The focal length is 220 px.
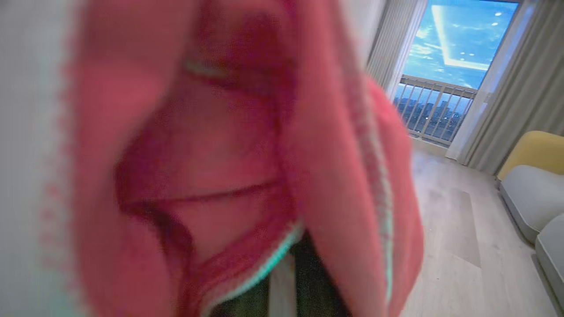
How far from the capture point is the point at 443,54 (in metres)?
3.01

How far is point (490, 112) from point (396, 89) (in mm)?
1237

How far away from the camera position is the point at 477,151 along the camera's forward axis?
281.8cm

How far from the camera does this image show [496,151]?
2699mm

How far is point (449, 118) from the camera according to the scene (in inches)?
122.70

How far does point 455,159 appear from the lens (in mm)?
3027

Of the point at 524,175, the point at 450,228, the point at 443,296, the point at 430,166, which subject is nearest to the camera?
the point at 443,296

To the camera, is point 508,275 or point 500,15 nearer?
point 508,275

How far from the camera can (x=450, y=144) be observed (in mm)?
3097

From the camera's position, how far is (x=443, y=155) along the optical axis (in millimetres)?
3104

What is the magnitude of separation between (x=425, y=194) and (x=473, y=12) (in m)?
2.79

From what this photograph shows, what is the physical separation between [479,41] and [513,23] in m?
0.37

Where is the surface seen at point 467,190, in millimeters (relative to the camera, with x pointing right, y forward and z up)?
(1672, 1938, -291)

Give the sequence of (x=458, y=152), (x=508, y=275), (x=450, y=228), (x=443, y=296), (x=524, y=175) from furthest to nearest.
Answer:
(x=458, y=152), (x=524, y=175), (x=450, y=228), (x=508, y=275), (x=443, y=296)

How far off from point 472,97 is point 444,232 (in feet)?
8.87

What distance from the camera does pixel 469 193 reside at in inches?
75.08

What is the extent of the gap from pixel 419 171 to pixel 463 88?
174.5 cm

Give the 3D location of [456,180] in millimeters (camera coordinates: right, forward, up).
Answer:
(1741, 2148, -220)

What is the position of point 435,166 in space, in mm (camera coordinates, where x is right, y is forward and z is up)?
(1770, 2491, -92)

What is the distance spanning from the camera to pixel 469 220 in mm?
1406

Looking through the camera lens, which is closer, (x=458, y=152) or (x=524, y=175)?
(x=524, y=175)

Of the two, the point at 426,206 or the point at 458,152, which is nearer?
the point at 426,206

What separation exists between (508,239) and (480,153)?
2.04 meters
